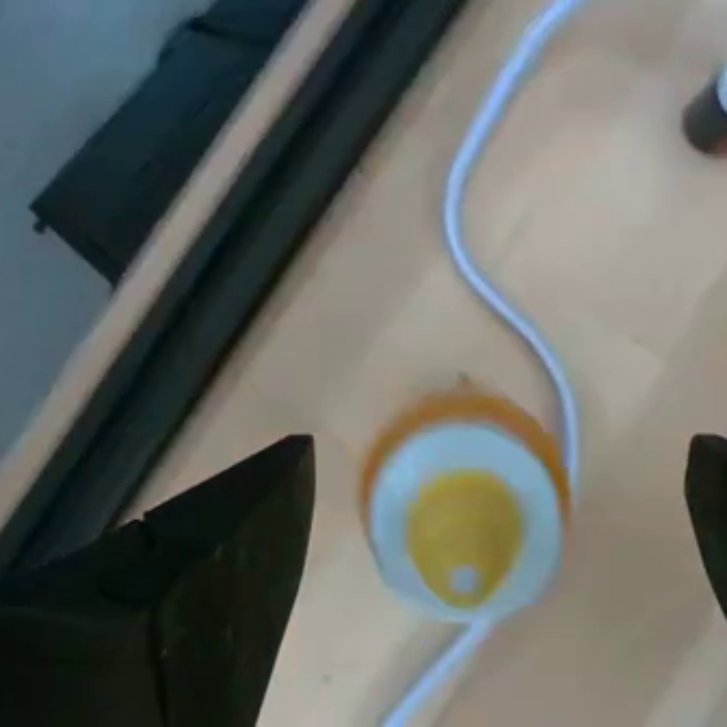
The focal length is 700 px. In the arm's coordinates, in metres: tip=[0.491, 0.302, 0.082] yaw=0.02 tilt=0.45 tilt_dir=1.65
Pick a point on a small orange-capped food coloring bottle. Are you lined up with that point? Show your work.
Small orange-capped food coloring bottle: at (464, 505)
Spot straight below the gripper: (508, 468)
Error right in the image ~ -0.006 m
Error up in the image ~ -0.004 m
Image right, in the arm's axes = (cos(yaw), sin(yaw)) = (cos(0.02), sin(0.02)) = (1.000, 0.020)
Image up, in the arm's axes = (-sin(yaw), cos(yaw)) = (-0.020, 1.000)
Move = error right * image right + error up * image up = -0.006 * (1.000, 0.020) + (-0.004) * (-0.020, 1.000) = (-0.006, -0.004) m
Target = tip + move = (0.491, 0.302) + (-0.006, -0.004) = (0.485, 0.298) m
Distance to move = sqrt((-0.006)**2 + (-0.004)**2) = 0.007 m
Lined up (within 0.02 m)? 0.007 < 0.02, so yes
